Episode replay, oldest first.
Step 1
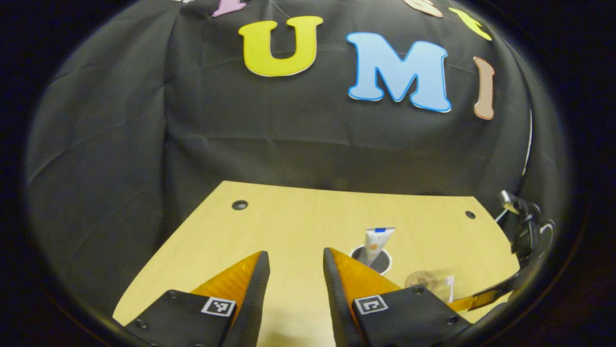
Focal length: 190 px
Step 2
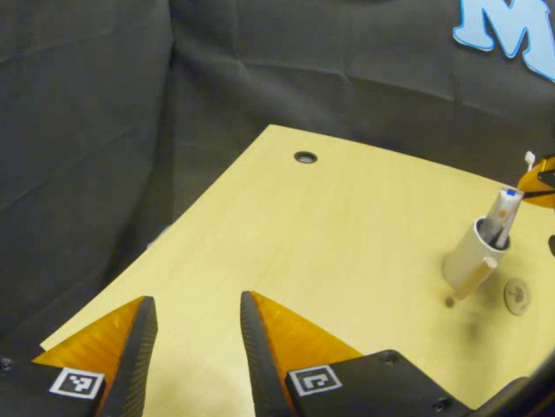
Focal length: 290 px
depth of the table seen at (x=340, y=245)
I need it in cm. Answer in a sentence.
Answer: The depth is 47.7cm.
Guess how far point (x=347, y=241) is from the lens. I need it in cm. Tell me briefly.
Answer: Somewhere near 48.6cm.
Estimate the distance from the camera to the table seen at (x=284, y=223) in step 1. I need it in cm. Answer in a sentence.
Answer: It's roughly 51.4cm from the lens.
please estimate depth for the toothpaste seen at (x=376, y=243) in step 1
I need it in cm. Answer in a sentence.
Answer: I'd say 26.6cm.
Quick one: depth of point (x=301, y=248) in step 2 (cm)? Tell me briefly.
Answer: 46.6cm, roughly.
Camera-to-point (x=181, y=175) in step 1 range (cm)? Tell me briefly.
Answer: Around 89.2cm.
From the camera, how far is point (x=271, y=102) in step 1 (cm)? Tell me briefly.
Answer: About 63.2cm.
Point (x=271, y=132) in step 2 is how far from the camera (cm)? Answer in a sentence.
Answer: It's about 83.3cm away.
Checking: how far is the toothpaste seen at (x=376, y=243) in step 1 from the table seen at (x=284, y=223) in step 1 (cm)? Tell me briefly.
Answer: Best guess: 31.1cm.
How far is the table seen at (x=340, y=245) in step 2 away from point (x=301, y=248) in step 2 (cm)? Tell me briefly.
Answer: Approximately 7.0cm.
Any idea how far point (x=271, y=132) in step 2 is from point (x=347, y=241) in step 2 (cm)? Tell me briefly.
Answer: Around 49.7cm.
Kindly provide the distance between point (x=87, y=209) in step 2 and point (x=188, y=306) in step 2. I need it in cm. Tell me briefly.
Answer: About 58.4cm.
